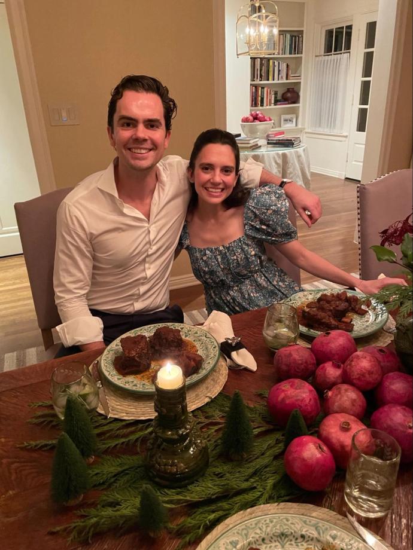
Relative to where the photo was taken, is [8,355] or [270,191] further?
[8,355]

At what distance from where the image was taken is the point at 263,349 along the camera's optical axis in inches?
42.6

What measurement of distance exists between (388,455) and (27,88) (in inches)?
108

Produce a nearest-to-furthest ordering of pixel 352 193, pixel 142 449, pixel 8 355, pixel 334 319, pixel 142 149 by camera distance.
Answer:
pixel 142 449 → pixel 334 319 → pixel 142 149 → pixel 8 355 → pixel 352 193

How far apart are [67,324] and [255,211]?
0.76 meters

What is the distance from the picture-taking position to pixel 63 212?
4.73 feet

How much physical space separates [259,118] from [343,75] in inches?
108

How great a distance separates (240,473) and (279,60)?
728 cm

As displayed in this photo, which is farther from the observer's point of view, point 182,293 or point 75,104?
point 182,293

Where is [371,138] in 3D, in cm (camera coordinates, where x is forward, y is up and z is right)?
(377, 122, 147)

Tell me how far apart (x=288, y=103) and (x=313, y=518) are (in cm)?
726

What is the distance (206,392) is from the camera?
0.93 meters

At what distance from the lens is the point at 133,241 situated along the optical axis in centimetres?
151

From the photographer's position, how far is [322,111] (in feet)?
22.6

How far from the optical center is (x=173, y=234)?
1623mm

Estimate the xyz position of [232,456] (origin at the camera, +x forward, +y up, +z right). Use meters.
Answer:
(0.75, -0.32, 0.05)

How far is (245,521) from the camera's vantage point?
64 centimetres

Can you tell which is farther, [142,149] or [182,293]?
[182,293]

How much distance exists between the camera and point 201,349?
105 cm

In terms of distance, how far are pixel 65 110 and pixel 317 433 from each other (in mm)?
2571

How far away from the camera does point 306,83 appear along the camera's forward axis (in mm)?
7016

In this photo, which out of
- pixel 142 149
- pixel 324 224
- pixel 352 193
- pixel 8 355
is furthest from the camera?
pixel 352 193

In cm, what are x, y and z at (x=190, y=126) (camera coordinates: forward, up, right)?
(300, 105, -12)
